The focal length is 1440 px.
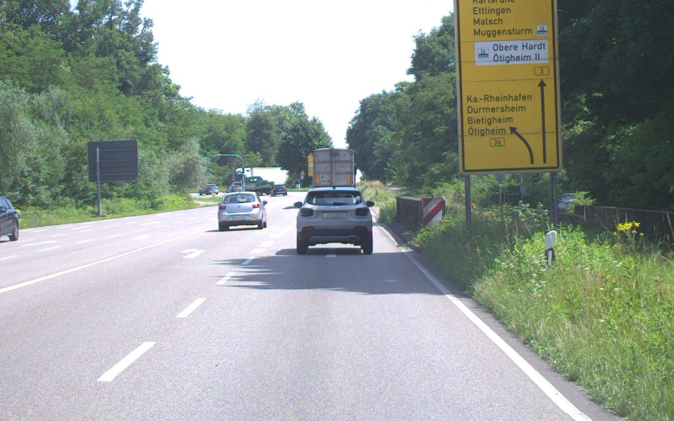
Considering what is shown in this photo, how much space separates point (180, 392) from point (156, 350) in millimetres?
2766

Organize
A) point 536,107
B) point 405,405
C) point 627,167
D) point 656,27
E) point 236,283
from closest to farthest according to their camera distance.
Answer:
point 405,405, point 236,283, point 656,27, point 536,107, point 627,167

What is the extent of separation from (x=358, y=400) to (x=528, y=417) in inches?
53.4

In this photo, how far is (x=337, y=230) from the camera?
3214cm

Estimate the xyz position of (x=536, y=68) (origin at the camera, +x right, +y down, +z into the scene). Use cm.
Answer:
(412, -290, 2966)

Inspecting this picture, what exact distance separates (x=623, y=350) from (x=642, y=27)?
1629cm

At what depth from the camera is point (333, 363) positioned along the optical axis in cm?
1281

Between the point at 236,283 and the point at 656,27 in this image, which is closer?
the point at 236,283

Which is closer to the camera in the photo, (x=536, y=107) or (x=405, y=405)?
(x=405, y=405)

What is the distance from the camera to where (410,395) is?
1091 cm

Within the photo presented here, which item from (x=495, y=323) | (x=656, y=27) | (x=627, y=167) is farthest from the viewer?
(x=627, y=167)

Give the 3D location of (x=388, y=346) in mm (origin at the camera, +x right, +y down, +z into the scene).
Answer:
(510, 1341, 14273)

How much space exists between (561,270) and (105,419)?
355 inches

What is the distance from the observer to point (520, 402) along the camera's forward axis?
10595 mm

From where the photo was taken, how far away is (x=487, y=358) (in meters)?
13.2

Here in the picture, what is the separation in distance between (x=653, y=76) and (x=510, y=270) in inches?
422

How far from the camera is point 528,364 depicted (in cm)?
1287

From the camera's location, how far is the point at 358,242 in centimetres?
3223

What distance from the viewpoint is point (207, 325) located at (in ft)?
53.4

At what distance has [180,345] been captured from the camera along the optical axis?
14268mm

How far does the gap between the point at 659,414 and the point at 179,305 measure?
10.5 metres

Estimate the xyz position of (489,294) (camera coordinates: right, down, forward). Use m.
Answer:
(2.08, 1.13, 19.66)

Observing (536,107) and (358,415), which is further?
(536,107)
